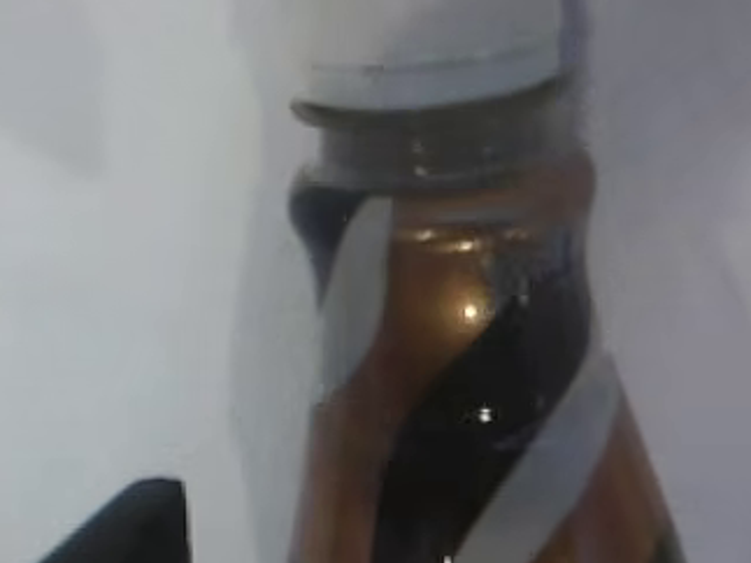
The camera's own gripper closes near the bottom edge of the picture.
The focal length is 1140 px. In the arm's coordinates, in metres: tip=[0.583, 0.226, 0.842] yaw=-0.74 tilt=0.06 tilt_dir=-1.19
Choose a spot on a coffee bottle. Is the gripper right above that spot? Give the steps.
Coffee bottle: at (468, 506)
Spot straight below the gripper: (474, 503)
Offset right in the image ≈ -0.001 m
Offset up in the image ≈ 0.000 m
Image right, in the arm's axes = (cos(yaw), sin(yaw)) = (cos(-0.74), sin(-0.74)) = (0.738, -0.674)
Image up, in the arm's axes = (-sin(yaw), cos(yaw)) = (0.674, 0.738)
Move = offset right × image right + offset up × image up = -0.001 × (0.738, -0.674) + 0.000 × (0.674, 0.738) = (-0.001, 0.001) m
Target = tip + move = (0.583, 0.226) + (-0.001, 0.001) = (0.582, 0.227) m
Distance to move = √((-0.001)² + 0.001²) = 0.001 m
Lined up (within 0.02 m)? 0.001 < 0.02, so yes
